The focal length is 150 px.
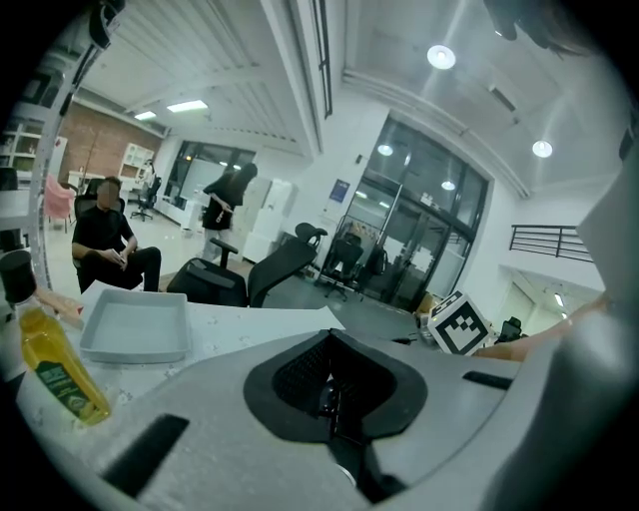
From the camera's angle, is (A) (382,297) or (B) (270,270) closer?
(B) (270,270)

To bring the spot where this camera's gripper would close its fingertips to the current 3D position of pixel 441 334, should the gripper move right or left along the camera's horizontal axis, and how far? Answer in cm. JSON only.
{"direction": "right", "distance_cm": 12.7}

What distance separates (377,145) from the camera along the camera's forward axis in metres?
3.037

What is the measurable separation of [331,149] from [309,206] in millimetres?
1372

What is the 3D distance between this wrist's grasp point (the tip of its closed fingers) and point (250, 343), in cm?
27.5

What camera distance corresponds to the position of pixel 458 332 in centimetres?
13.0

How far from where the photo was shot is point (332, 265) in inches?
103.16

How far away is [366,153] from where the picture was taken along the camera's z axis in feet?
9.392

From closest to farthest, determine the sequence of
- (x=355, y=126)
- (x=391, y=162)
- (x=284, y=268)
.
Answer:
(x=284, y=268) → (x=355, y=126) → (x=391, y=162)

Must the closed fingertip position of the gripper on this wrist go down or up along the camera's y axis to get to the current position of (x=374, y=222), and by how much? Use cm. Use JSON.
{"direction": "up", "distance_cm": 81.9}

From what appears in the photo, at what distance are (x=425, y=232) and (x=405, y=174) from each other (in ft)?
4.861

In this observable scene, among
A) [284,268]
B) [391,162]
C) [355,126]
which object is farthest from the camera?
[391,162]

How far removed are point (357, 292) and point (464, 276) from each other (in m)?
2.968

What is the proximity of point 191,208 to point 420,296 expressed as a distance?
6.123 m

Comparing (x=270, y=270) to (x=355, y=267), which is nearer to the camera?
(x=270, y=270)

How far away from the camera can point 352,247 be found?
2447mm

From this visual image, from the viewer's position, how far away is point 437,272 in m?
3.402

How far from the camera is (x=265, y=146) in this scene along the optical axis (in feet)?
9.407

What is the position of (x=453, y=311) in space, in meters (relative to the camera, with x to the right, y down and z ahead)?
(0.149, 0.065, 0.139)

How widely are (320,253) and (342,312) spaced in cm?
131.4

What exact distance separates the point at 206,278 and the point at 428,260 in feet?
13.653

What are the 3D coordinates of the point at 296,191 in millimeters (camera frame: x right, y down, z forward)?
(-609, -1342, 2923)

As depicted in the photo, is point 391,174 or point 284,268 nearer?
point 284,268

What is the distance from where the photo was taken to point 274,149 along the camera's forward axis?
9.442 ft

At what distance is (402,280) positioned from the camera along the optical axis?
3.411 m

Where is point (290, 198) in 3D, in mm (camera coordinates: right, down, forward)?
(-695, -1139, 2791)

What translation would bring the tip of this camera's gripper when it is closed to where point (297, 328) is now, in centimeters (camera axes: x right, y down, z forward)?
(-8.7, 14.6, 27.9)
